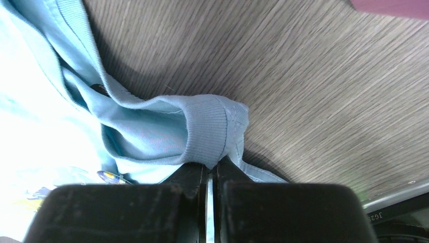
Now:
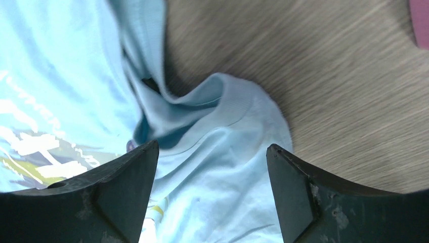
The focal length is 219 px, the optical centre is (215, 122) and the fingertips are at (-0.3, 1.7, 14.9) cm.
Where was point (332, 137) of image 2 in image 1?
[298, 123]
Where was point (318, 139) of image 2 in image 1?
[285, 128]
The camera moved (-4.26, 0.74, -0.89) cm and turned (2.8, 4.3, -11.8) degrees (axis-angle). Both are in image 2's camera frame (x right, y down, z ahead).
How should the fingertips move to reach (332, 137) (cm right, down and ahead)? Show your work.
Same point in image 1: (298, 123)
Lens distortion: small
With the camera's turn undone = (298, 123) rotated by (-2.8, -4.3, 11.8) degrees = (277, 148)
Disparity in x = 277 - 332 = -55 px
Pixels from centre = 277 - 215 = 62 px
Depth = (focal length * move right - pixels from centre * move ahead) / disparity = (219 * (-4.26) - 62 * (-0.89)) / (-55) = (-932.94 - (-55.18)) / (-55) = -877.76 / (-55) = 16.0 cm
Right of the camera = (x - centre x) * depth / focal length = (332 - 215) * 16.0 / 219 = 8.5 cm
Down from the camera = (y - centre y) * depth / focal length = (137 - 122) * 16.0 / 219 = 1.1 cm
From the fingertips = (right, down, depth) - fingertips = (8.5, 1.1, 16.0) - (-0.3, 1.7, 14.9) = (8.8, -0.6, 1.1) cm
Would closing now pinch that exact spot? no
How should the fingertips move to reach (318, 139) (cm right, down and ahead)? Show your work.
Same point in image 1: (285, 128)
Lens distortion: small
With the camera's turn undone = (285, 128) rotated by (-2.8, -4.3, 11.8) degrees = (264, 151)
Disparity in x = 264 - 318 = -54 px
Pixels from centre = 264 - 215 = 49 px
Depth = (focal length * move right - pixels from centre * move ahead) / disparity = (219 * (-4.26) - 49 * (-0.89)) / (-54) = (-932.94 - (-43.61)) / (-54) = -889.33 / (-54) = 16.5 cm
Right of the camera = (x - centre x) * depth / focal length = (318 - 215) * 16.5 / 219 = 7.8 cm
Down from the camera = (y - centre y) * depth / focal length = (139 - 122) * 16.5 / 219 = 1.3 cm
From the fingertips = (right, down, depth) - fingertips = (7.8, 1.3, 16.5) - (-0.3, 1.7, 14.9) = (8.1, -0.4, 1.6) cm
Would closing now pinch that exact spot? no
